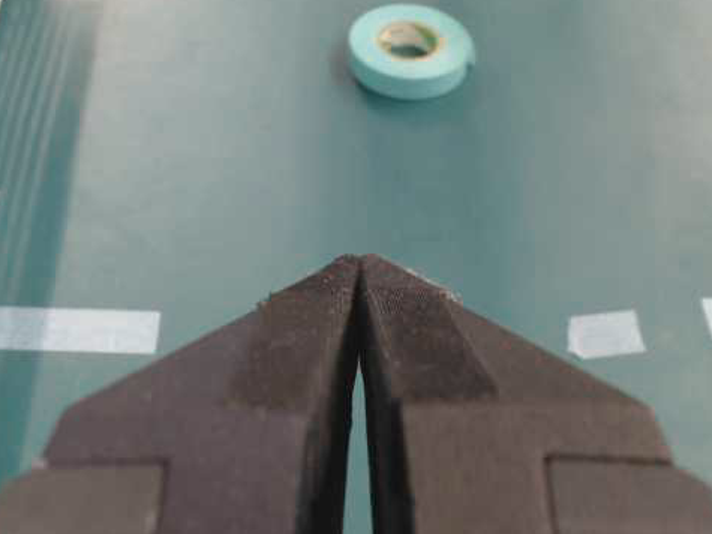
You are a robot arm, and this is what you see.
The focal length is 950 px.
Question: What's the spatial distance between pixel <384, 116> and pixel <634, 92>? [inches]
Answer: 4.3

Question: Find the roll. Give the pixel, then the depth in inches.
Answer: <411, 48>, 16.5in

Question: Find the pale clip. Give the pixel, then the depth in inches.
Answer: not in this picture

